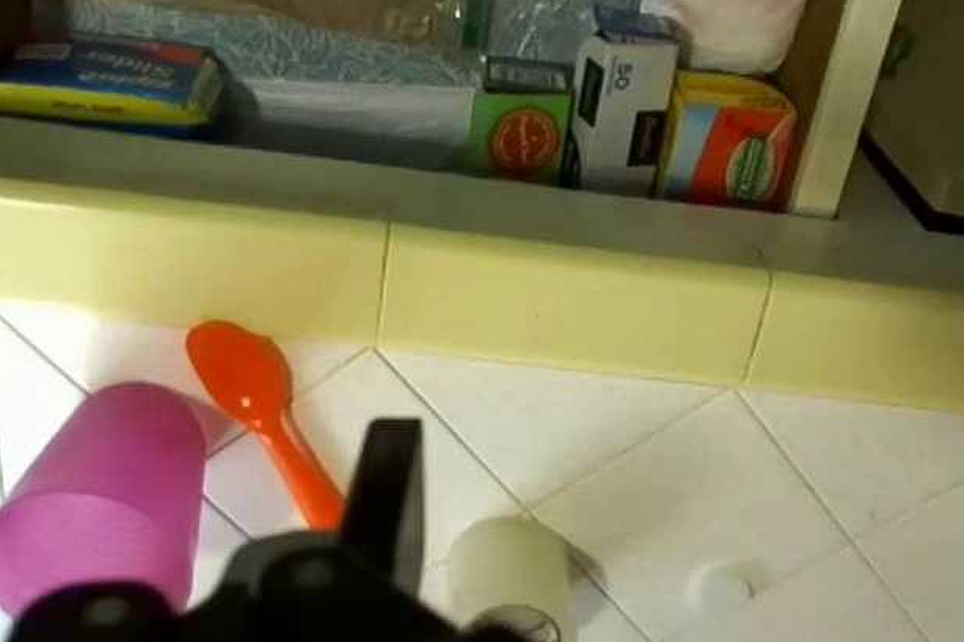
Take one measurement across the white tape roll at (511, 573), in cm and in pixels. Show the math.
Physical size ≈ 5.8 cm
Edge pixels: (449, 553), (571, 594)
Apparent size = sqrt((571 - 449)^2 + (594 - 553)^2) = 129 px
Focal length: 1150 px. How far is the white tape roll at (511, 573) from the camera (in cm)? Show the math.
Distance = focal length * physical size / apparent size = 1150 * 5.8 / 129 = 51.7 cm
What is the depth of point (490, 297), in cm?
45.7
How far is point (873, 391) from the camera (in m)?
0.488
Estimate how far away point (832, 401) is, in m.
0.493
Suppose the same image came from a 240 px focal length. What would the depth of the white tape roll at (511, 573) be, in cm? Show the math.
Distance = focal length * physical size / apparent size = 240 * 5.8 / 129 = 10.8 cm
